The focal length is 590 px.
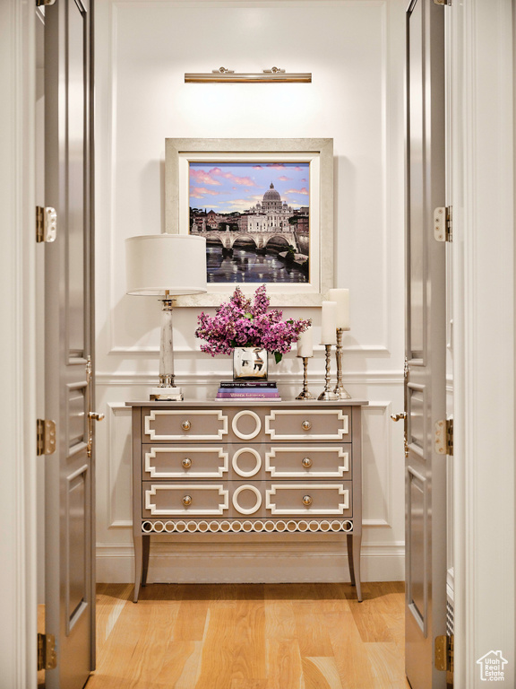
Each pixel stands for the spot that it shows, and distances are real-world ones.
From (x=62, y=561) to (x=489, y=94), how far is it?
1807 millimetres

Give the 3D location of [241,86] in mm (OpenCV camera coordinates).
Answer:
(-91, -1409, 3209)

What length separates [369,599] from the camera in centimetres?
289

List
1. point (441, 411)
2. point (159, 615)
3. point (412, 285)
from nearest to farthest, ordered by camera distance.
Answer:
point (441, 411)
point (412, 285)
point (159, 615)

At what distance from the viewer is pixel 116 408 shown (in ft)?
10.4

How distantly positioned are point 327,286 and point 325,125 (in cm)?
89

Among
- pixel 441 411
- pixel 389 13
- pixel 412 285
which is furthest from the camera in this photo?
pixel 389 13

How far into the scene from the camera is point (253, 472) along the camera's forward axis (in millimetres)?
2771

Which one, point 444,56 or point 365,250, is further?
point 365,250

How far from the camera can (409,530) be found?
82.8 inches

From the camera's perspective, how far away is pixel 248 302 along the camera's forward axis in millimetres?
3023

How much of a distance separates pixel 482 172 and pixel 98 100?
236cm

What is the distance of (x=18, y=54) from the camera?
1543mm

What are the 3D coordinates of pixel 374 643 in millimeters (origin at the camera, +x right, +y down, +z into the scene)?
(472, 1216, 2387)

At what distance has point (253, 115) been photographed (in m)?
3.22

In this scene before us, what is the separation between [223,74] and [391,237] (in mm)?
1254

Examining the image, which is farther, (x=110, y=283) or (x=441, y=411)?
(x=110, y=283)

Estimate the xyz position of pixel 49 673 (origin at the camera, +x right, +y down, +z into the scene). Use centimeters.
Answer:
(-61, 97, 173)

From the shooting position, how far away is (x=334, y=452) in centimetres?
279

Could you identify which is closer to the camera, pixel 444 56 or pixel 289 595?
pixel 444 56

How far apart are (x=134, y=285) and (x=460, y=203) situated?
5.46ft

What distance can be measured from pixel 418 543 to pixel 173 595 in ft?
4.92

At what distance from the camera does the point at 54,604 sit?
173cm
